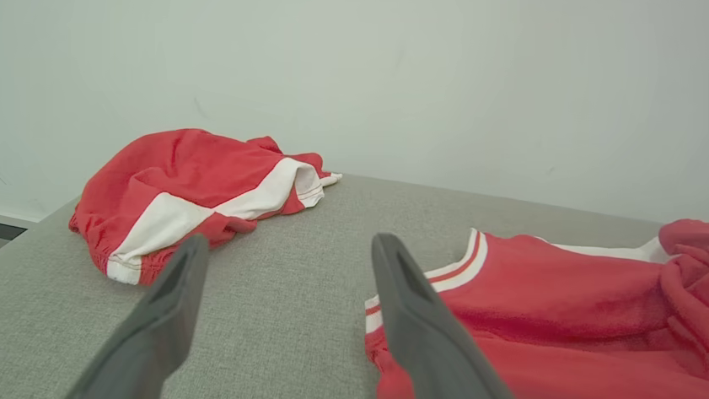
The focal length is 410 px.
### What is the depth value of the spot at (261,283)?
The camera is separated from the spot at (261,283) by 29.1 cm.

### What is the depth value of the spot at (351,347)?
The camera is separated from the spot at (351,347) by 25.4 cm.

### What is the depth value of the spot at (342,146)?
The camera is separated from the spot at (342,146) by 69.6 cm.

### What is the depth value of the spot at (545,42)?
The camera is separated from the spot at (545,42) by 63.7 cm.

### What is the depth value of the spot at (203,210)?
The camera is separated from the spot at (203,210) by 29.7 cm.

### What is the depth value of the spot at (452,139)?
The camera is separated from the spot at (452,139) by 68.7 cm.

